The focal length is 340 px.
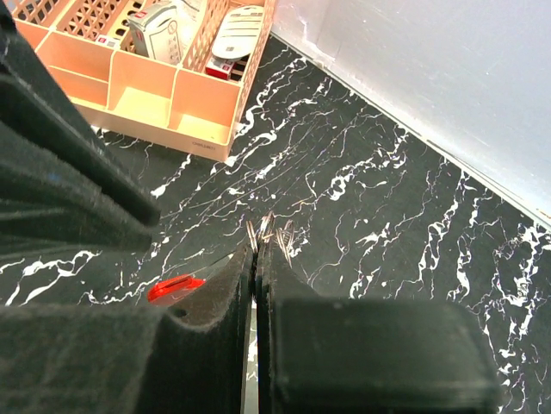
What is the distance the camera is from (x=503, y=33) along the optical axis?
1.412 ft

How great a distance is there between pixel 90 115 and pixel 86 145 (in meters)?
0.388

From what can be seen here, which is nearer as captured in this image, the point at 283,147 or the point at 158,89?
the point at 158,89

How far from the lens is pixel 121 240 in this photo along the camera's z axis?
0.417 ft

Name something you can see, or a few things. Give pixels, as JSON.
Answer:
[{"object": "thin silvery metal ring", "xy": [269, 229]}]

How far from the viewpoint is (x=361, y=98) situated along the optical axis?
1.903ft

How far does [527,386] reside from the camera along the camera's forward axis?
42.4cm

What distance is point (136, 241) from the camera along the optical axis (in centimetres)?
13.0

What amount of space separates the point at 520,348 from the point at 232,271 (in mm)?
501

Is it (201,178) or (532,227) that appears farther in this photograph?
(532,227)

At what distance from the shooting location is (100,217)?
11.5 cm

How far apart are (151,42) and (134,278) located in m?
0.287

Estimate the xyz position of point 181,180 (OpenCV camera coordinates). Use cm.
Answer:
(-12.8, -4.0, 45.6)

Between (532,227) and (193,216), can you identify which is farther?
(532,227)

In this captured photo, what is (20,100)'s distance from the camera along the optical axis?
0.101m

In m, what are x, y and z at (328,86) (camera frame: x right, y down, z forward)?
(0.089, -0.211, 0.578)

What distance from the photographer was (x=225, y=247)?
16.89 inches

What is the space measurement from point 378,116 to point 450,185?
0.536ft
